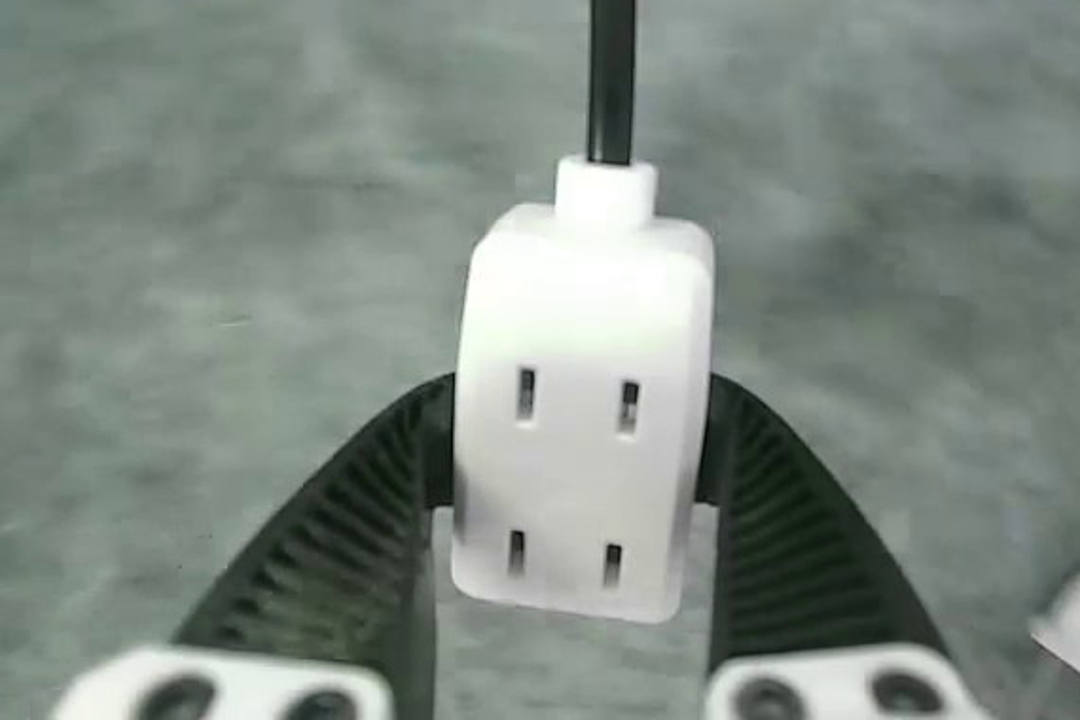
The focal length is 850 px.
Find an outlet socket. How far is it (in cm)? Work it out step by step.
Pixel: (590, 360)
Endpoints: (555, 608), (608, 166)
Apparent size = √((608 − 555)² + (608 − 166)²) = 445 px
True size ≈ 5.8 cm
Depth = focal length × true size / apparent size = 850 × 5.8 / 445 = 11.1 cm
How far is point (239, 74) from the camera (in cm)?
15.2
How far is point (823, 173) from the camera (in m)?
0.154
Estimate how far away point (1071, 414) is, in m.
0.163
